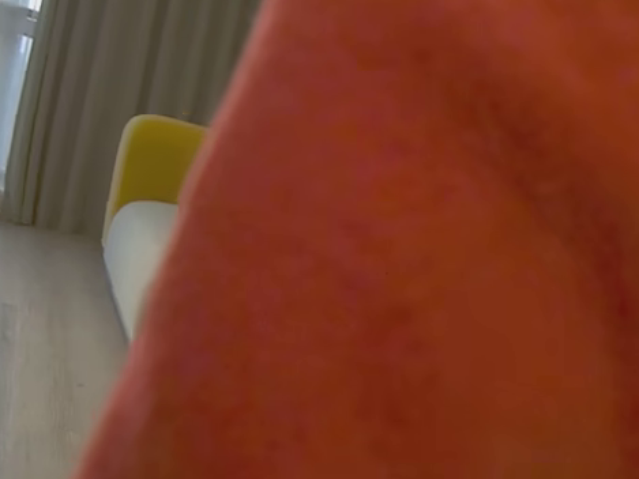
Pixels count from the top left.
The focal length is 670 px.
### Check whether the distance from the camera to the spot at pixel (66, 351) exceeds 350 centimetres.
No

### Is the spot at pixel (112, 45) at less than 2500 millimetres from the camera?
No

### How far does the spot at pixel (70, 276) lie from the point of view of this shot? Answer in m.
Approx. 2.672 metres

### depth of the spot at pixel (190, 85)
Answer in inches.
Approx. 143.0 inches

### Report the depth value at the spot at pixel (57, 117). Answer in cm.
Approx. 345.0 centimetres

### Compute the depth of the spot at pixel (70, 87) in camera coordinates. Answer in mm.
Approx. 3449 millimetres

